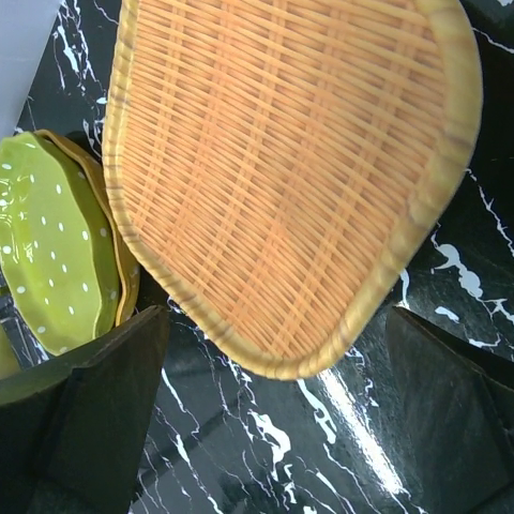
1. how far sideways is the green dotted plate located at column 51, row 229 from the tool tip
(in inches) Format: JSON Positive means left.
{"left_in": 7.6}
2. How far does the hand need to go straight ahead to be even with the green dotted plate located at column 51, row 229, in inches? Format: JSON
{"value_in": 6.7}
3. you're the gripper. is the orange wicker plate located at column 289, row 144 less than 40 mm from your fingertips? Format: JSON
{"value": false}
